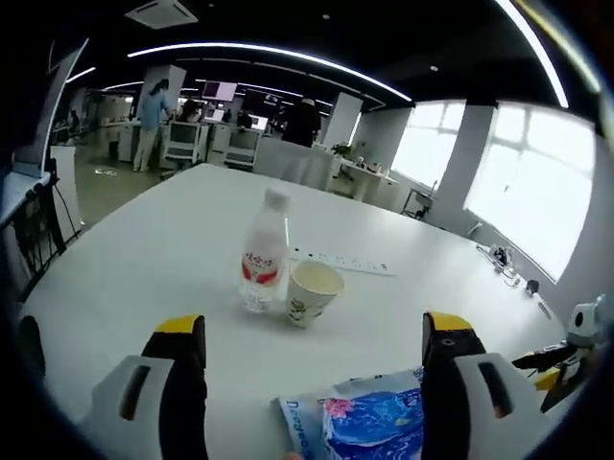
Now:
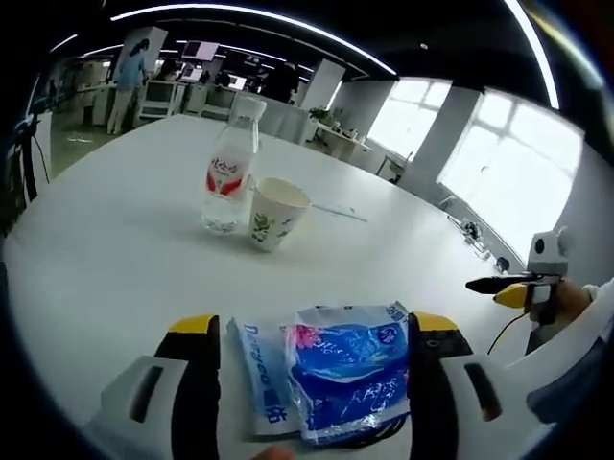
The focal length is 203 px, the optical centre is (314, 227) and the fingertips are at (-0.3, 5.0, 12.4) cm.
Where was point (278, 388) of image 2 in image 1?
[316, 453]
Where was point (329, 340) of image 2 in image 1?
[360, 409]
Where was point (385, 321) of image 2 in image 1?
[411, 386]
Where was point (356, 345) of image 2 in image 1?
[384, 411]
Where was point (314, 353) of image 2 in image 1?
[347, 422]
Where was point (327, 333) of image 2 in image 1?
[359, 402]
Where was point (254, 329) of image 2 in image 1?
[295, 404]
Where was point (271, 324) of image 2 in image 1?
[309, 397]
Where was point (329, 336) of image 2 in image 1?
[360, 405]
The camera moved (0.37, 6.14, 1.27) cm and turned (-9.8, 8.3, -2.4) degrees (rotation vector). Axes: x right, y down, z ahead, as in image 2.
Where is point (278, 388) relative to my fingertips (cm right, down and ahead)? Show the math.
Match in image 1: (316, 453)
Lens distortion: too large to triangulate
Estimated depth ≈ 10.9 cm
Right of the camera ≈ -2.5 cm
Down from the camera ≈ 11.5 cm
From the fingertips = (right, down, depth) − fingertips = (-2.5, 11.5, 10.9) − (-0.3, 5.0, 12.4) = (-2.2, 6.5, -1.5) cm
If I closed now, would that point be between the fingertips? no
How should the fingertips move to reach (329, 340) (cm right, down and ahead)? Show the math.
Match in image 1: (360, 409)
Lens distortion: too large to triangulate
Estimated depth ≈ 16.0 cm
Right of the camera ≈ 1.4 cm
Down from the camera ≈ 10.1 cm
From the fingertips = (right, down, depth) − fingertips = (1.4, 10.1, 16.0) − (-0.3, 5.0, 12.4) = (1.7, 5.1, 3.6) cm
If I closed now, would that point be between the fingertips? no
